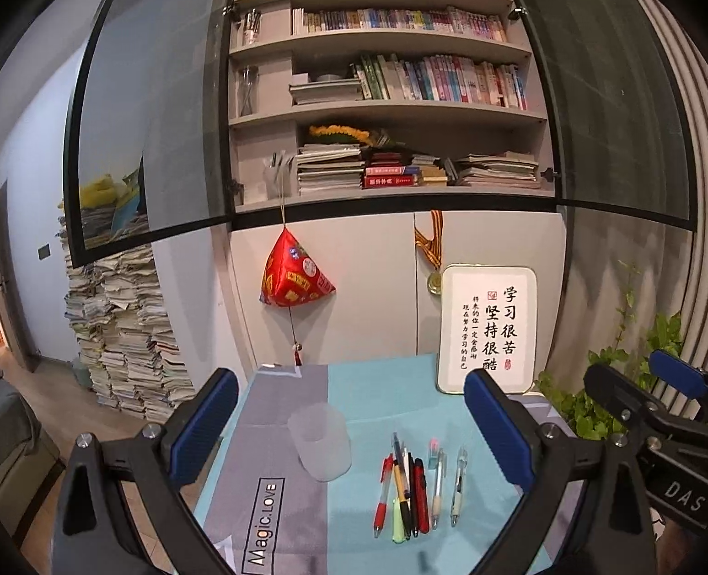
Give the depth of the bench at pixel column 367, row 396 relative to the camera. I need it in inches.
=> 20.0 in
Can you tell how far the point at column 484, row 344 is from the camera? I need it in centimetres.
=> 47.4 cm
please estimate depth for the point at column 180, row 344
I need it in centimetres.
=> 78.4 cm
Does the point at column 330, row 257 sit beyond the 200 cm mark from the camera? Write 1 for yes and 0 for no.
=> 0
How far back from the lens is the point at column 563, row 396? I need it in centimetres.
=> 60.1 cm
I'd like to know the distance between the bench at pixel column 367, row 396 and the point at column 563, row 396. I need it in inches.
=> 23.6 in
